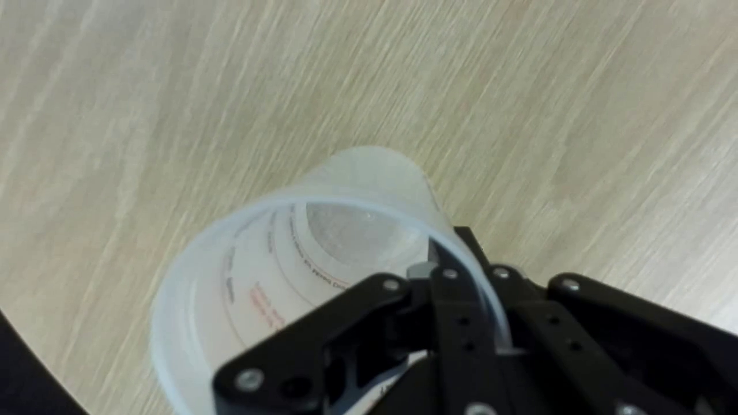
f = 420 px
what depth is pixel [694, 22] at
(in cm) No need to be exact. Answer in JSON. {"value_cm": 20}
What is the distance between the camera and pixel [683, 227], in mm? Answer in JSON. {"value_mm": 235}
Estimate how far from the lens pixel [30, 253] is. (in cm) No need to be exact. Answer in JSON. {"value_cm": 20}
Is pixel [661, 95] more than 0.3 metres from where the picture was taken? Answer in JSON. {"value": false}
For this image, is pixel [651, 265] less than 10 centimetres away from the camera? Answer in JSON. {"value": false}
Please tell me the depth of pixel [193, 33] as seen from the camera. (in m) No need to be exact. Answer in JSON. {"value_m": 0.18}
